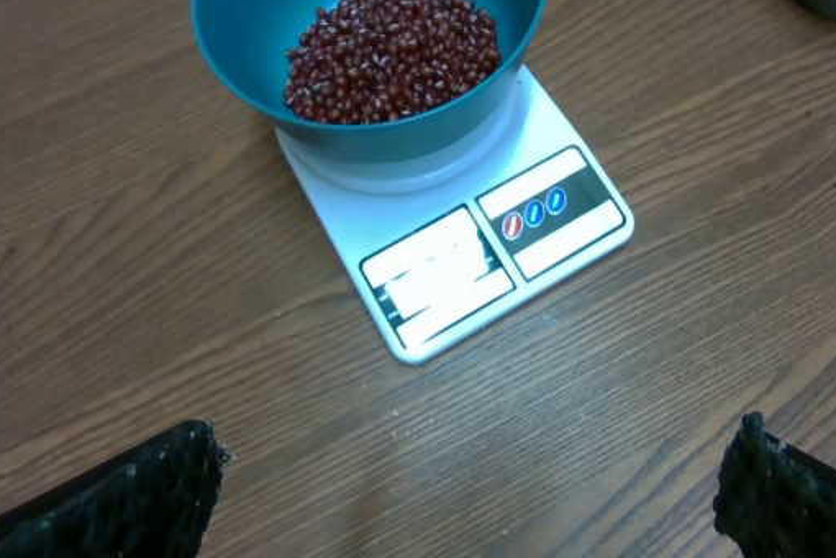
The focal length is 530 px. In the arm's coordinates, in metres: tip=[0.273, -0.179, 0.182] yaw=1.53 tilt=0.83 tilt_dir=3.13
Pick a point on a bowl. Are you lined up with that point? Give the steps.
Bowl: pixel (256, 5)
Going straight down, the gripper lands at: (485, 464)
Gap right in the image: about -0.121 m
Gap up in the image: about 0.225 m
Image right, in the arm's axes = (cos(yaw), sin(yaw)) = (cos(1.53), sin(1.53)) = (0.041, 0.999)
Image up, in the arm's axes = (-sin(yaw), cos(yaw)) = (-0.999, 0.041)
Move = gap right * image right + gap up * image up = -0.121 * (0.041, 0.999) + 0.225 * (-0.999, 0.041) = (-0.230, -0.112) m
Target = tip + move = (0.273, -0.179) + (-0.230, -0.112) = (0.043, -0.291) m
Distance to move = sqrt((-0.230)^2 + (-0.112)^2) = 0.256 m
Lined up (within 0.02 m)? 0.256 >= 0.02, so no
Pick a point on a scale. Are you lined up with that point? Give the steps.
Scale: pixel (464, 227)
Going straight down, the gripper lands at: (485, 464)
Gap right in the image: about -0.012 m
Gap up in the image: about 0.122 m
Image right, in the arm's axes = (cos(yaw), sin(yaw)) = (cos(1.53), sin(1.53)) = (0.041, 0.999)
Image up, in the arm's axes = (-sin(yaw), cos(yaw)) = (-0.999, 0.041)
Move = gap right * image right + gap up * image up = -0.012 * (0.041, 0.999) + 0.122 * (-0.999, 0.041) = (-0.122, -0.007) m
Target = tip + move = (0.273, -0.179) + (-0.122, -0.007) = (0.151, -0.186) m
Distance to move = sqrt((-0.122)^2 + (-0.007)^2) = 0.122 m
Lined up (within 0.02 m)? 0.122 >= 0.02, so no
